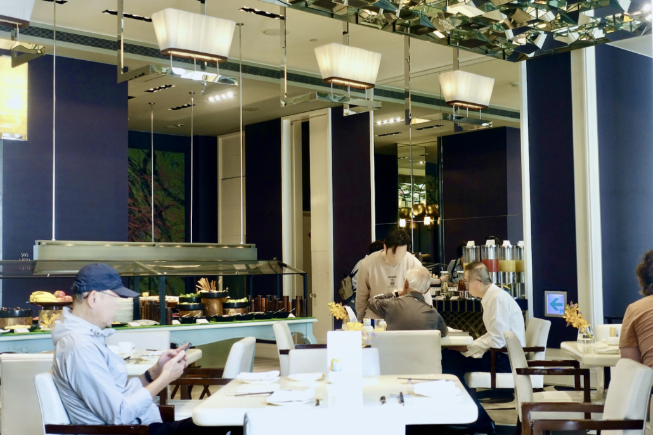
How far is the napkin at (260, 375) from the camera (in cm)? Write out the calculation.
Edges: (236, 378), (279, 375)
Real span ≈ 18.4 cm
Apparent span = sqrt((279 - 236)^2 + (378 - 375)^2) = 43 px
Focal length ≈ 920 px
Distance = focal length * real span / apparent span = 920 * 18.4 / 43 = 393.7 cm
